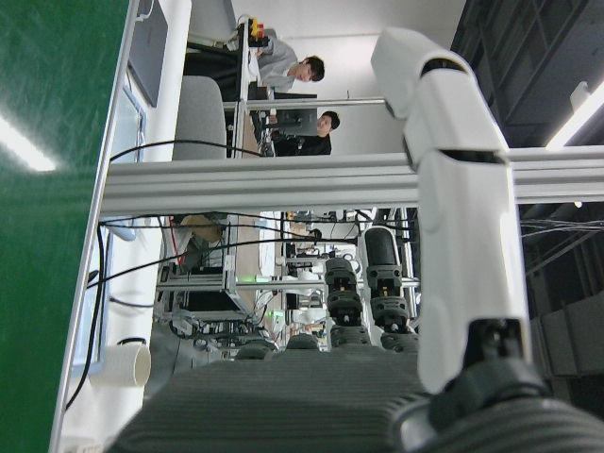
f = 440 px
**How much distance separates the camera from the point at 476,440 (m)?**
Approximately 0.064 m.

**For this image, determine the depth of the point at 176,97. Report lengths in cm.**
Approximately 144.2 cm.

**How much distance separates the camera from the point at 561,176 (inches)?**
Approximately 19.9 in.

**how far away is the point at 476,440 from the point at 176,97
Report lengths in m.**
Approximately 1.520 m.

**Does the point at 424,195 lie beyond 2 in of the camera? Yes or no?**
Yes.

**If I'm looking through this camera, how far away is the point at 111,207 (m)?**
Approximately 0.531 m.

